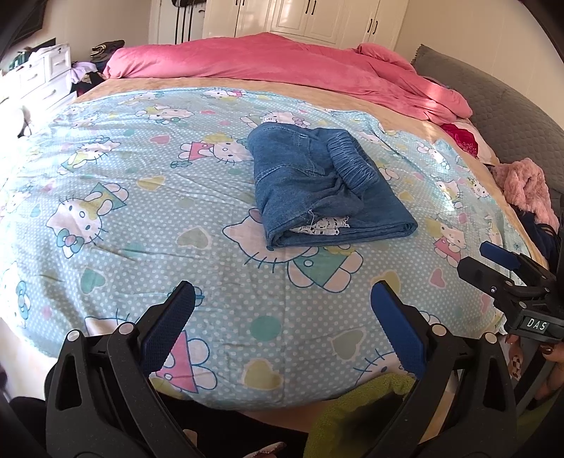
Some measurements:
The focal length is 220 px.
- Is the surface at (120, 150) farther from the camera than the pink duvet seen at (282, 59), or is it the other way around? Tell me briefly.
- That would be the pink duvet seen at (282, 59).
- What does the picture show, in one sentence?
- It shows a folded blue denim garment on a bed with a cartoon-cat sheet, seen past black gripper fingers in a bedroom.
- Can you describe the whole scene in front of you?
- I'm looking at a bed covered with a light-blue sheet printed with cartoon cats and hearts, with a folded piece of blue denim clothing lying on it. A pink cover is bunched up along the far side, and a grey padded headboard is on the right. White cabinets and drawers stand in the background, and black gripper parts show along the near edge of my view.
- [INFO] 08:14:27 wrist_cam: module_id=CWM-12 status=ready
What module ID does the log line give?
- CWM-12
